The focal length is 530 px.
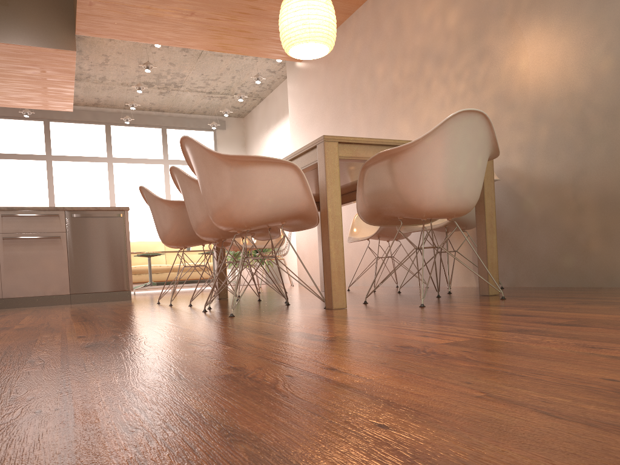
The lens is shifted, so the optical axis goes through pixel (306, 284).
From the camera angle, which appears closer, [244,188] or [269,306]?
[244,188]

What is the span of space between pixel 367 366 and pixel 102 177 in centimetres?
986

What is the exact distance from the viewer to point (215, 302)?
382 cm

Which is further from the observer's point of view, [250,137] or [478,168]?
[250,137]

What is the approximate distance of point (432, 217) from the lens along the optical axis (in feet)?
8.37

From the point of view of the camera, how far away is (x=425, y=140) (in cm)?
237

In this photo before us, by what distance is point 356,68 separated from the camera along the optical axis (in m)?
5.46

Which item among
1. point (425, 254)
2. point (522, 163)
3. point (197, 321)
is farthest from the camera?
point (425, 254)

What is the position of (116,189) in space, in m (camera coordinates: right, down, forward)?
(-3.52, -1.77, 9.93)

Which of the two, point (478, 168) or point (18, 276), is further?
point (18, 276)

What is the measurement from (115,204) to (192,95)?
8.01 ft

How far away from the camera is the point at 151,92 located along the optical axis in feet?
30.1

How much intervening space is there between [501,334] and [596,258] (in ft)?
7.18

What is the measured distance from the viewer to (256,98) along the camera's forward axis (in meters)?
9.78

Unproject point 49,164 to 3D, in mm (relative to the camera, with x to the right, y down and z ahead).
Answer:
(-4537, -2126, 9467)

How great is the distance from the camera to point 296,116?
6863 millimetres

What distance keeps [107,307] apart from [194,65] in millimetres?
5480

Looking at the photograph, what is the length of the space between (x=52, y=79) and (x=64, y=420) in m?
6.74

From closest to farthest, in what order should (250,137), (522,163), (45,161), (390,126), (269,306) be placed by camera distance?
(269,306) → (522,163) → (390,126) → (45,161) → (250,137)

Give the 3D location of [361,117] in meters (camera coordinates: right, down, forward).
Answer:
(0.57, -1.70, 5.43)

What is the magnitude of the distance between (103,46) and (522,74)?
233 inches

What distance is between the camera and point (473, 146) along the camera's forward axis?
96.0 inches

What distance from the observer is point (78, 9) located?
510 cm
